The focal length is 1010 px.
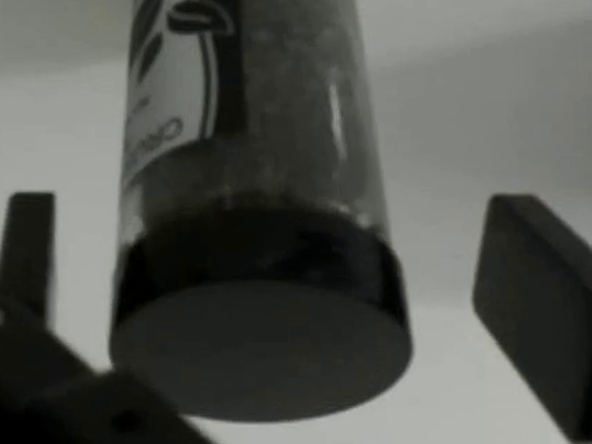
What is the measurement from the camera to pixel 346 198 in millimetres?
151

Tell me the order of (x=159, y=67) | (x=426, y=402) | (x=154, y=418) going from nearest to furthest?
(x=154, y=418)
(x=159, y=67)
(x=426, y=402)

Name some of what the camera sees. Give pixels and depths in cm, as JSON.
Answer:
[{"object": "slim dark container", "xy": [259, 156], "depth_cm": 15.0}, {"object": "black-and-white label", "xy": [200, 54], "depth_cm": 16.3}]

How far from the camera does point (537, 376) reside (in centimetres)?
15.7

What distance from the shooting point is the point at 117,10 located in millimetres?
212

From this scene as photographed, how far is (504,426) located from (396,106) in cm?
17.9

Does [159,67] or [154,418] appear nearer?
[154,418]

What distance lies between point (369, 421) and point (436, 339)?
2.40 inches

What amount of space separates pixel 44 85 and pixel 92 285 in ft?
0.282

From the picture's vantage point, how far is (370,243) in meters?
0.150

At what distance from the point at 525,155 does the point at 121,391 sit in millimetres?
180

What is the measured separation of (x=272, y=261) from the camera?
5.56 inches

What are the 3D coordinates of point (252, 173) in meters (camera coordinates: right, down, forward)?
(-0.006, -0.007, 0.148)

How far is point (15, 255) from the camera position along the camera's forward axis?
13.3cm

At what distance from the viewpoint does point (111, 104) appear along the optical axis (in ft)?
0.776

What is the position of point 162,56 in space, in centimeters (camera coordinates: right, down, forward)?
(-2.2, -2.8, 16.8)

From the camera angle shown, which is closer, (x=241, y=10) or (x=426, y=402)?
(x=241, y=10)

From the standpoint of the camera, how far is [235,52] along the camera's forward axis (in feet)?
0.533
